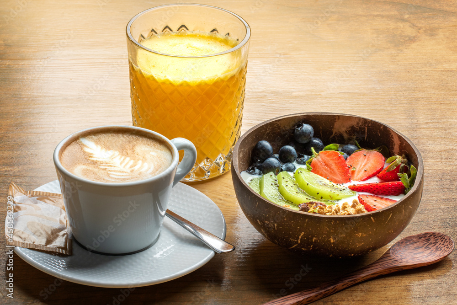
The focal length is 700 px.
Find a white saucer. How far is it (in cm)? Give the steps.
Position in the image: (146, 262)
Edges: (39, 270), (224, 227)
Size in the image = sqrt((224 - 39)^2 + (270 - 227)^2) = 190 px
Real size: about 12.4 cm
Depth = focal length * real size / size in the image = 700 * 12.4 / 190 = 45.7 cm
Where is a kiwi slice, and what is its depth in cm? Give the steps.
Position in the image: (321, 186)
Edges: (294, 175), (353, 195)
Size in the image = sqrt((353 - 294)^2 + (195 - 175)^2) = 62 px
Real size: about 4.4 cm
Depth = focal length * real size / size in the image = 700 * 4.4 / 62 = 49.7 cm
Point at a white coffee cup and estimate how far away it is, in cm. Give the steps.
Position in the image: (120, 201)
Edges: (71, 227), (196, 156)
Size in the image = sqrt((196 - 71)^2 + (227 - 156)^2) = 144 px
Real size: about 9.3 cm
Depth = focal length * real size / size in the image = 700 * 9.3 / 144 = 45.2 cm
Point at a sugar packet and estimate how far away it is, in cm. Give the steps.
Position in the image: (37, 221)
Edges: (8, 195), (71, 251)
Size in the image = sqrt((71 - 8)^2 + (251 - 195)^2) = 84 px
Real size: about 5.6 cm
Depth = focal length * real size / size in the image = 700 * 5.6 / 84 = 46.7 cm
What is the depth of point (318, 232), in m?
0.433
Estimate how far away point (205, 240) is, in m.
0.467
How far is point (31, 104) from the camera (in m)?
0.660
